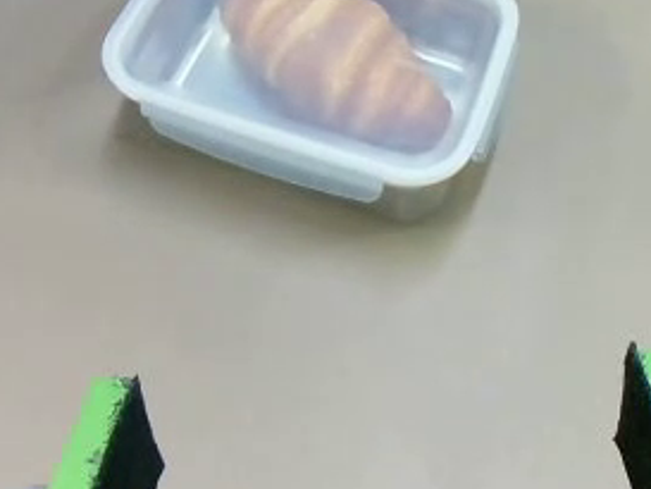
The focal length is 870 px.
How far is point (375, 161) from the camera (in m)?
0.387
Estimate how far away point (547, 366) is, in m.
0.394
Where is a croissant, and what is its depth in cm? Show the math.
Pixel: (332, 60)
Edge pixels: (227, 31), (439, 88)
Apparent size = √((439 - 227)² + (88 - 31)²) = 220 px
Real size ≈ 12.0 cm
Distance from the camera = focal length · real size / apparent size = 870 · 12.0 / 220 = 47.5 cm
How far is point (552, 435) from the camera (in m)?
0.376
